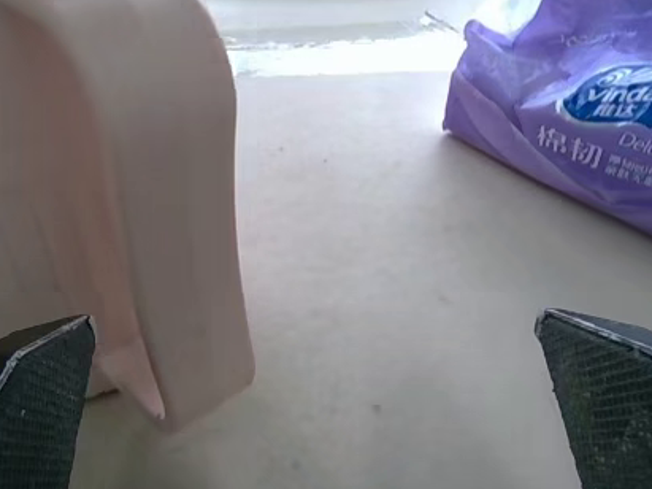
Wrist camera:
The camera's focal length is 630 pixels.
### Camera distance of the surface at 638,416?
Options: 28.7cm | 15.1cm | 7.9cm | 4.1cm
7.9cm

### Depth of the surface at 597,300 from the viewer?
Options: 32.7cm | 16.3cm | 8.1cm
16.3cm

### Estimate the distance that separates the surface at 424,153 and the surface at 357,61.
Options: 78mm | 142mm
78mm

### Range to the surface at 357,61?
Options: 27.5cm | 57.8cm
27.5cm

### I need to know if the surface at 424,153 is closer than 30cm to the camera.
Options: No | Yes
Yes

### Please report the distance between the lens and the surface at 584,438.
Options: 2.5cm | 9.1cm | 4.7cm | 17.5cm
9.1cm

